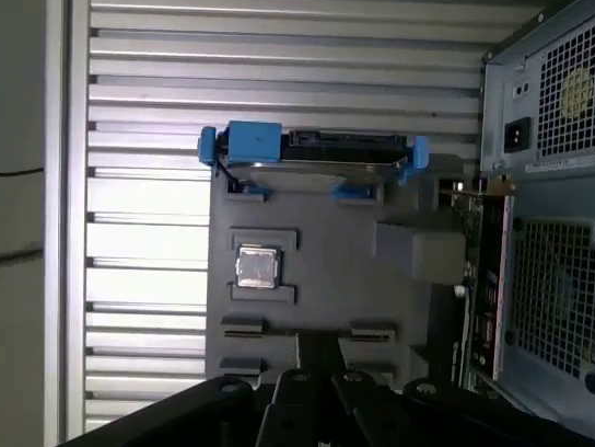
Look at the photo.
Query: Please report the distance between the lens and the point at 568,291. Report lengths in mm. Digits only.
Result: 259
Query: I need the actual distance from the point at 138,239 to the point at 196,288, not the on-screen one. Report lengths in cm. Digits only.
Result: 6.6
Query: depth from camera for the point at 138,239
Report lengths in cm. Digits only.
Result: 37.3
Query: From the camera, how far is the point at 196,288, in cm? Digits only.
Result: 37.6
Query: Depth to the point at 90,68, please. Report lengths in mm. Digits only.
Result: 367
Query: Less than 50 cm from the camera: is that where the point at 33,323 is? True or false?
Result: false
